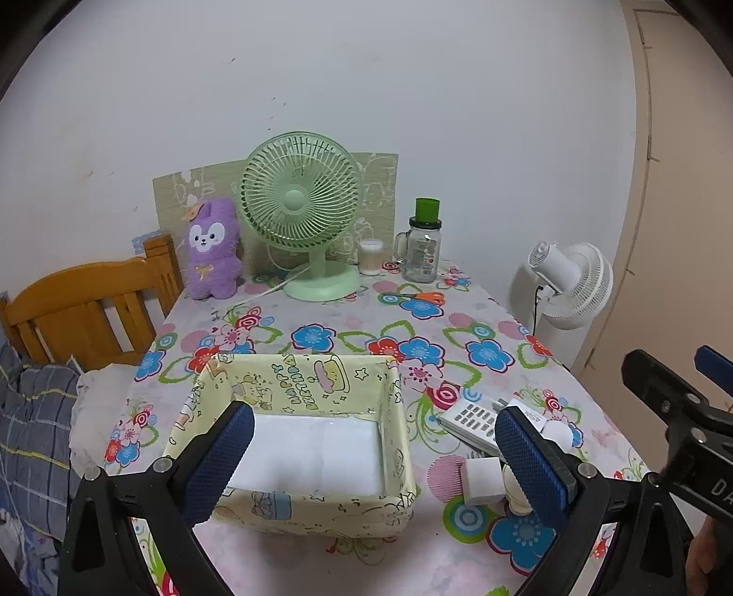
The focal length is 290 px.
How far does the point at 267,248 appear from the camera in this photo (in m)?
0.670

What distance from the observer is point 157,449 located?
9.93 inches

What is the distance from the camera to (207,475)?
66 mm

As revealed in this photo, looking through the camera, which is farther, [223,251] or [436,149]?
[436,149]

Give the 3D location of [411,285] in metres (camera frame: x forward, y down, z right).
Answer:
(0.638, -0.027, 0.099)

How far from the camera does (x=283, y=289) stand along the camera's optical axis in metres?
0.616

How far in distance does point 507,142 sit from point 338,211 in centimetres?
56.7

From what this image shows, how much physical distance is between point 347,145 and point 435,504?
67.9cm

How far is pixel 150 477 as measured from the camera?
5.2 centimetres

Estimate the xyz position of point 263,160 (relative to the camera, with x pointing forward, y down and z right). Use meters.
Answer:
(0.412, -0.225, -0.167)

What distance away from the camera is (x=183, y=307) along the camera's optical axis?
550 millimetres

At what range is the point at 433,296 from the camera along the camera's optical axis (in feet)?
1.965

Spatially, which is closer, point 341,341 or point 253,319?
point 341,341

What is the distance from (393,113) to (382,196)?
0.213 meters

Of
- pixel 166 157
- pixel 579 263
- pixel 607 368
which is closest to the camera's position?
pixel 166 157

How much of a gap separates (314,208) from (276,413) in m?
0.309

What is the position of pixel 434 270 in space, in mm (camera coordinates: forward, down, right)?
(638, -62, 151)

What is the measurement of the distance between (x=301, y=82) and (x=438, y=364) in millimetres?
638

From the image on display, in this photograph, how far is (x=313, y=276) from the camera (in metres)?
0.615

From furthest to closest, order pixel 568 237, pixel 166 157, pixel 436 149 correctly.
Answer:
pixel 568 237 > pixel 436 149 > pixel 166 157

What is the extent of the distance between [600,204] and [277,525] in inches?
51.51

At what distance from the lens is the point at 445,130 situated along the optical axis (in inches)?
24.63

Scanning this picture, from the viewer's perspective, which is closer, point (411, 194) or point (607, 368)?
point (411, 194)
